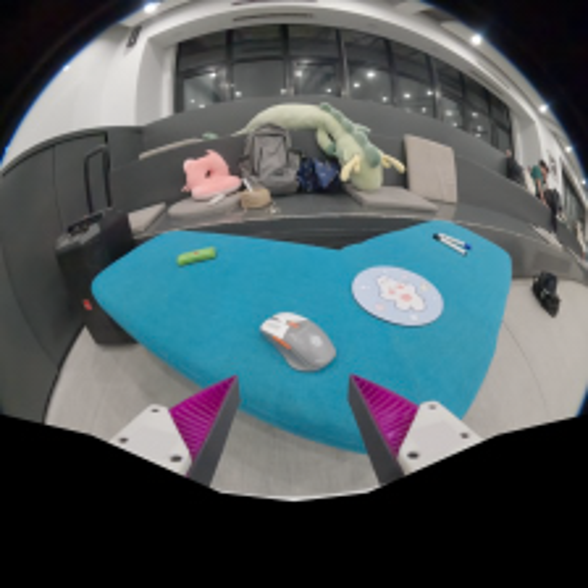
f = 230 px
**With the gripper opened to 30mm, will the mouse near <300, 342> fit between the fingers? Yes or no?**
no

